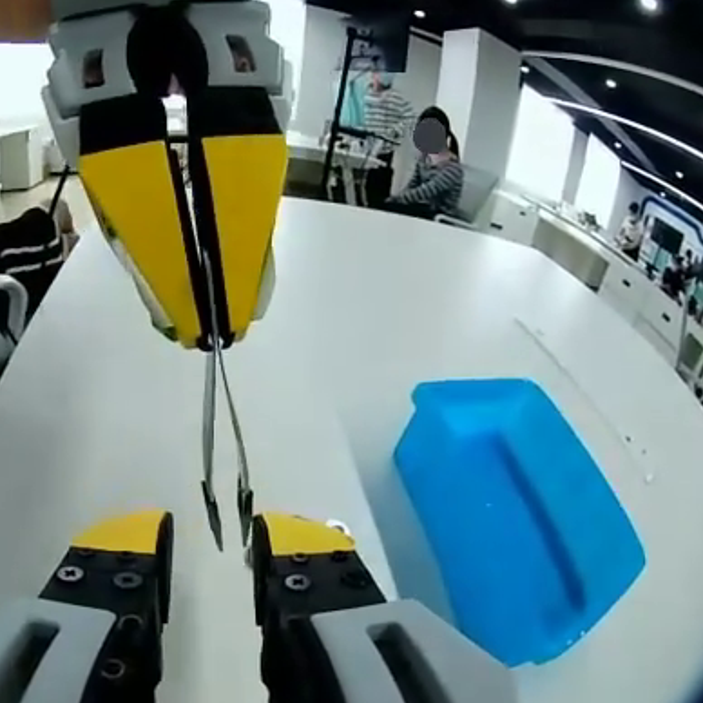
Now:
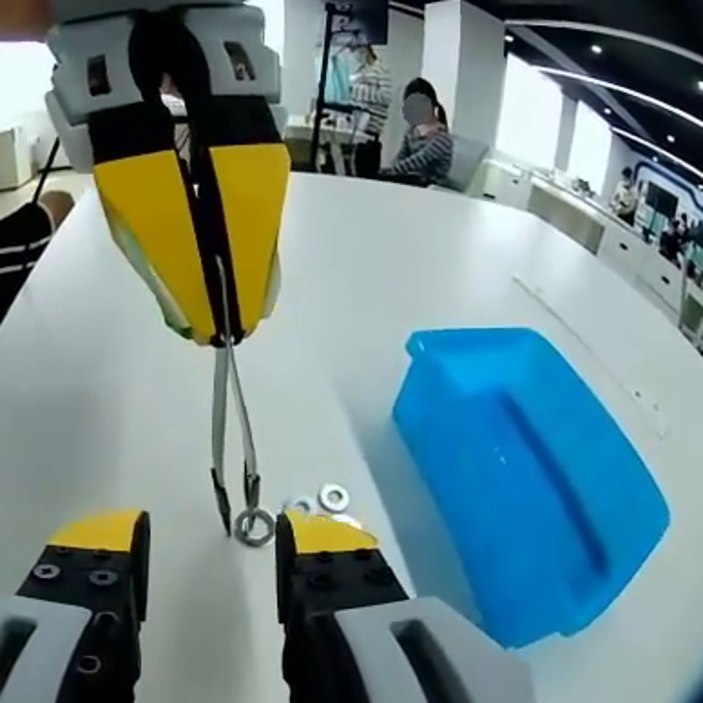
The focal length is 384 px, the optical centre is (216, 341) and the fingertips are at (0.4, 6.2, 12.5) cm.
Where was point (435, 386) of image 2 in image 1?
[435, 433]
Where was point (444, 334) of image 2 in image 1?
[446, 385]
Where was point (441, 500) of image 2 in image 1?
[435, 541]
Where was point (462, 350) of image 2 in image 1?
[462, 400]
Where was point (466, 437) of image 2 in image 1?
[461, 480]
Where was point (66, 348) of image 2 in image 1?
[83, 370]
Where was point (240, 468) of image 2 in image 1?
[234, 484]
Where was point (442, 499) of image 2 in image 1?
[436, 539]
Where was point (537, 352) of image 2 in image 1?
[531, 402]
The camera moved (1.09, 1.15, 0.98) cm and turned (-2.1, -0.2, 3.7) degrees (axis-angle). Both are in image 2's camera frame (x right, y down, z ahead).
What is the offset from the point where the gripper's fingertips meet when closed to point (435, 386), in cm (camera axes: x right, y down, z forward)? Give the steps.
Match in image 1: (435, 433)
Lens distortion: too large to triangulate
Estimated depth ≈ 16.1 cm
Right of the camera ≈ 10.5 cm
Down from the camera ≈ 2.2 cm
From the fingertips = (right, down, depth) − fingertips = (10.5, 2.2, 16.1) − (0.4, 6.2, 12.5) = (10.1, -4.0, 3.6) cm
Between the fingers? no
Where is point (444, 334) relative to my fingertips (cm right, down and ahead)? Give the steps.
Match in image 1: (446, 385)
Lens distortion: too large to triangulate
Estimated depth ≈ 18.2 cm
Right of the camera ≈ 12.4 cm
Down from the camera ≈ -0.4 cm
From the fingertips = (right, down, depth) − fingertips = (12.4, -0.4, 18.2) − (0.4, 6.2, 12.5) = (12.0, -6.6, 5.7) cm
Between the fingers? no
